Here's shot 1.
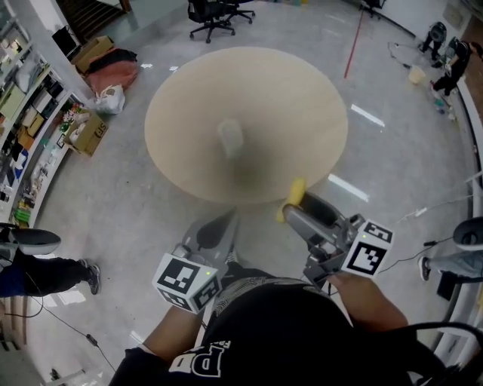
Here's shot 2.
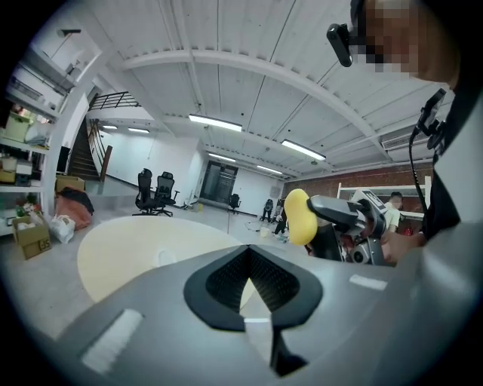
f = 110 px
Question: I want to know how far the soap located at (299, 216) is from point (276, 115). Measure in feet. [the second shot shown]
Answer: roughly 8.6 ft

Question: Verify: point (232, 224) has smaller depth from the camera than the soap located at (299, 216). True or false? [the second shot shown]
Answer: false

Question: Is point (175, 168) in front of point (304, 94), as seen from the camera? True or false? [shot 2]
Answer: false

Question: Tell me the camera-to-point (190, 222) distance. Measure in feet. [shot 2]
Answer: roughly 3.3 ft

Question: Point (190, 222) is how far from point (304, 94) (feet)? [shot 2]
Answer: roughly 7.9 ft

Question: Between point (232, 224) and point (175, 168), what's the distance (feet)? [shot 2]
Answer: roughly 10.0 ft

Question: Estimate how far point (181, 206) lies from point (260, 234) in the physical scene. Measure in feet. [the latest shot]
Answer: roughly 10.1 ft

